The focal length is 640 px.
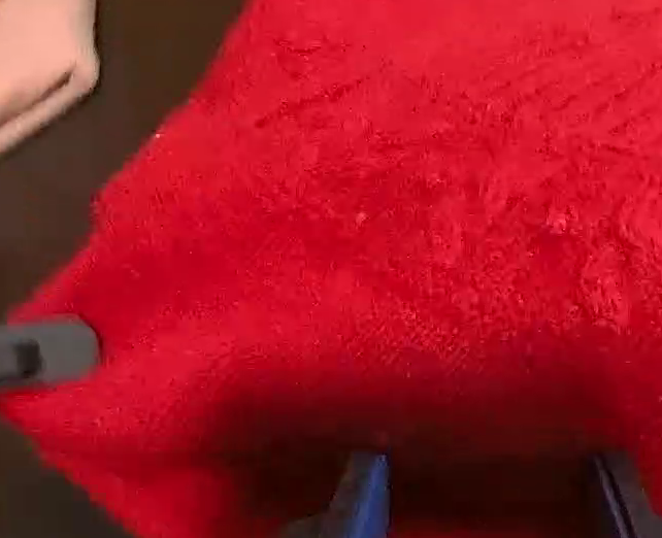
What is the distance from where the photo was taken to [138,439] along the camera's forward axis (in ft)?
0.509

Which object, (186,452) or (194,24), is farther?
(194,24)

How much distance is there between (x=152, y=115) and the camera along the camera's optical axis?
382mm

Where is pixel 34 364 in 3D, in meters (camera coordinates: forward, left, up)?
(0.174, 0.091, -0.027)

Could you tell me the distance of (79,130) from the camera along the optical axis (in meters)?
0.418

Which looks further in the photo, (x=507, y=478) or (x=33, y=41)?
(x=33, y=41)

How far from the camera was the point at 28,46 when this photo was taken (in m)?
0.473

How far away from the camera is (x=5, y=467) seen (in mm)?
240

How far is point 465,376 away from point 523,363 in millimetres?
11

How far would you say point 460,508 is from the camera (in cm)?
11.7

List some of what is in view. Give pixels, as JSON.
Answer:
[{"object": "red knitted garment", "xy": [538, 197]}]

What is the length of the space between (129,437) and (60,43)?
42.1 centimetres

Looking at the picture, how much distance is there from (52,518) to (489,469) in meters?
0.180

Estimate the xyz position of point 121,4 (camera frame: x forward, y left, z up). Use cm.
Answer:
(60.0, 23.3, 27.2)

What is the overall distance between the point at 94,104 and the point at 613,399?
0.433m

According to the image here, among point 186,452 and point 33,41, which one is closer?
point 186,452

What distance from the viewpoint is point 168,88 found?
401 mm

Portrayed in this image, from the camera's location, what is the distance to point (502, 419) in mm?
110
